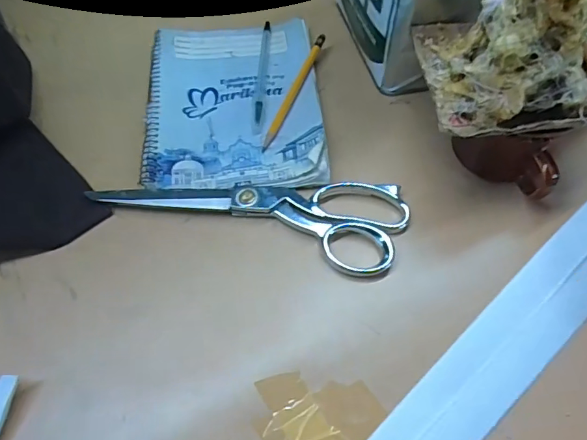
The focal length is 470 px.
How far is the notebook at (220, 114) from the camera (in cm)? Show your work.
Edges: (145, 111), (322, 111)
Physical size parallel to the image plane ≈ 15.8 cm
Size in pixels = 322 − 145 = 177 px
Depth = focal length × physical size ÷ size in pixels = 470 × 15.8 ÷ 177 = 42.0 cm
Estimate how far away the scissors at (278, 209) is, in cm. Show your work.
Edges: (86, 195), (400, 195)
Physical size parallel to the image plane ≈ 24.1 cm
Size in pixels = 400 − 86 = 314 px
Depth = focal length × physical size ÷ size in pixels = 470 × 24.1 ÷ 314 = 36.1 cm
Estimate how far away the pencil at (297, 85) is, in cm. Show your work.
Edges: (323, 34), (263, 151)
Physical size parallel to the image plane ≈ 11.7 cm
Size in pixels = √((323 − 263)² + (151 − 34)²) = 131 px
Depth = focal length × physical size ÷ size in pixels = 470 × 11.7 ÷ 131 = 42.0 cm
